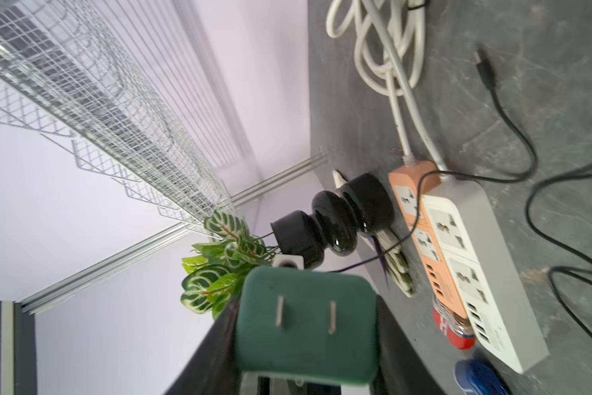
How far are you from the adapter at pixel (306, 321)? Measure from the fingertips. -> 22mm.
